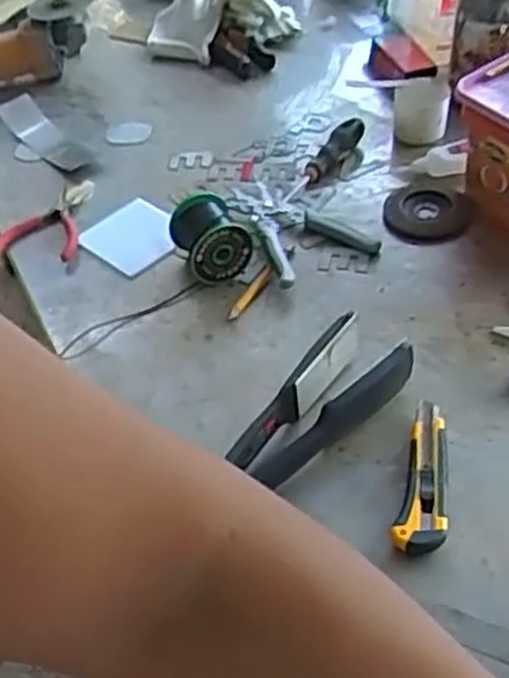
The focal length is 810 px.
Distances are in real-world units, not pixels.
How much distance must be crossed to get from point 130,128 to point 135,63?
0.183 meters

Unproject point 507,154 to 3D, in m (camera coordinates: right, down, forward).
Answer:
(0.263, -0.187, 0.895)

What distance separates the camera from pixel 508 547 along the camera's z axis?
648 millimetres

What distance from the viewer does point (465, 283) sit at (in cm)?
89.3

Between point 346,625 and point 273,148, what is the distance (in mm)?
924

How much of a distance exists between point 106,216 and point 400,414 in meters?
0.475

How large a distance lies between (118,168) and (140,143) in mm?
59

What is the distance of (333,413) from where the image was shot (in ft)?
2.330

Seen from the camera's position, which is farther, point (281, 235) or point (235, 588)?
point (281, 235)

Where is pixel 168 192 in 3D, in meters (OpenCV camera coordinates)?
(-0.107, -0.176, 1.048)

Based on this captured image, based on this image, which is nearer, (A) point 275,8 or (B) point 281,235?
(B) point 281,235

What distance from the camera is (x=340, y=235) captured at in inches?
37.77

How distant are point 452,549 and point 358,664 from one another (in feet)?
1.409

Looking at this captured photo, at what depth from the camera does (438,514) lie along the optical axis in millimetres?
658

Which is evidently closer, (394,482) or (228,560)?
(228,560)

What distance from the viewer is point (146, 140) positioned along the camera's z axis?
113.7 cm

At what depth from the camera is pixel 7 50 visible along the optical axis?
1.244 meters

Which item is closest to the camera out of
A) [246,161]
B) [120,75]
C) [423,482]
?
[423,482]

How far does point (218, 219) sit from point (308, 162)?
0.222 meters

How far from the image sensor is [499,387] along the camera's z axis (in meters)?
0.775

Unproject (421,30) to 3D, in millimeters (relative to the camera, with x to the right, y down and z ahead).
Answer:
(235, -427, 1239)

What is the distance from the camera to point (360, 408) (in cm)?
72.3

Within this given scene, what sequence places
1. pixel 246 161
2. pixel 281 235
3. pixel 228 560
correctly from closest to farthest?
pixel 228 560 → pixel 281 235 → pixel 246 161
